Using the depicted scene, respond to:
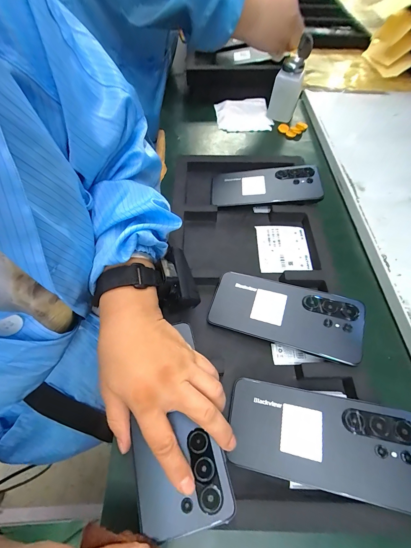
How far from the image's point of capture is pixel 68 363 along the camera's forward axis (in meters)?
0.320

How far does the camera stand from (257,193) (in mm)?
410

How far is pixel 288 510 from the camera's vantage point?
0.210 meters

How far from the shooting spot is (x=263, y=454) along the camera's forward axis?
0.236 metres

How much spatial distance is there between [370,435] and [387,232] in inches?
11.37

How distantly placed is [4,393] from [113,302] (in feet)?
0.359

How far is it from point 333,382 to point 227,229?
24.5 cm

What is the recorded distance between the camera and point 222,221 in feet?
1.324

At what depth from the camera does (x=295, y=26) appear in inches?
18.38

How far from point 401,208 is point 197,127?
41.1 centimetres

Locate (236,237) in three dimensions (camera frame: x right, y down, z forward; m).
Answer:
(0.046, -0.054, 0.391)

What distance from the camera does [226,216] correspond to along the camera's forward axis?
40.8 cm

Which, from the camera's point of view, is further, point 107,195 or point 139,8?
point 139,8

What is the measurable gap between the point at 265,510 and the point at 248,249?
29.1 cm

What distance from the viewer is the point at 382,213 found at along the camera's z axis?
41.0 centimetres

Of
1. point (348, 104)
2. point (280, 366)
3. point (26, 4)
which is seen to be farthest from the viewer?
point (348, 104)

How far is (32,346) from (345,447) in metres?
0.281

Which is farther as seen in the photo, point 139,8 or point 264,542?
point 139,8

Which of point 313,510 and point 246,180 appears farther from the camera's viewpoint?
point 246,180

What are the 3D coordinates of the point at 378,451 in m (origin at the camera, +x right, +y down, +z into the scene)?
(0.152, 0.156, 0.226)

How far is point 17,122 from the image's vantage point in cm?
16.8

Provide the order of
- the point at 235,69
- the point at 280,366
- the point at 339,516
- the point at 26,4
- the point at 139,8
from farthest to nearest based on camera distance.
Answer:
the point at 235,69 → the point at 139,8 → the point at 280,366 → the point at 339,516 → the point at 26,4

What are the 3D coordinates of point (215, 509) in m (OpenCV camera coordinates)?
(0.008, 0.187, 0.201)
